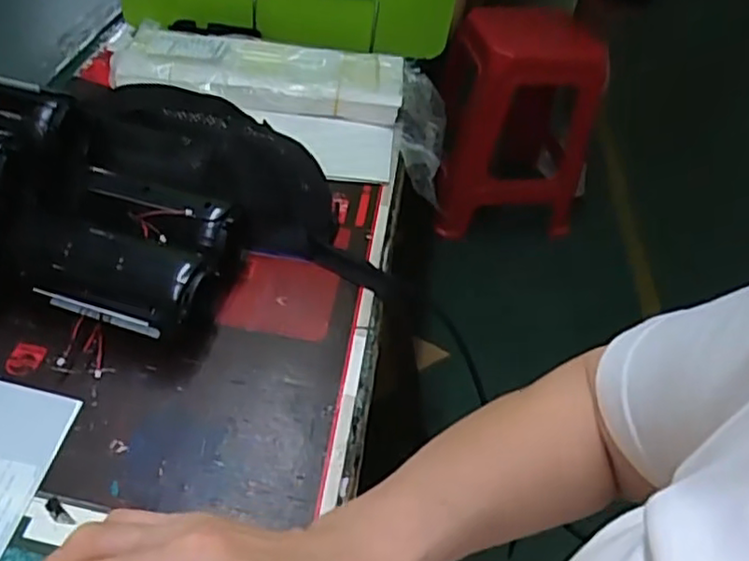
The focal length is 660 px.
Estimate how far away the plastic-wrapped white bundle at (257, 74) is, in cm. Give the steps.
Opposite edges: (113, 53), (402, 94)
Physical span: about 32.3 cm
Span in the image = sqrt((402 - 113)^2 + (94 - 53)^2) = 292 px
Distance from the camera = focal length * physical span / span in the image = 660 * 32.3 / 292 = 73.0 cm
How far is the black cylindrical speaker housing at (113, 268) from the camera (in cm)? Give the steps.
Opposite edges: (13, 249), (194, 301)
Physical span: about 13.5 cm
Span in the image = sqrt((194 - 13)^2 + (301 - 249)^2) = 188 px
Distance from the camera = focal length * physical span / span in the image = 660 * 13.5 / 188 = 47.4 cm
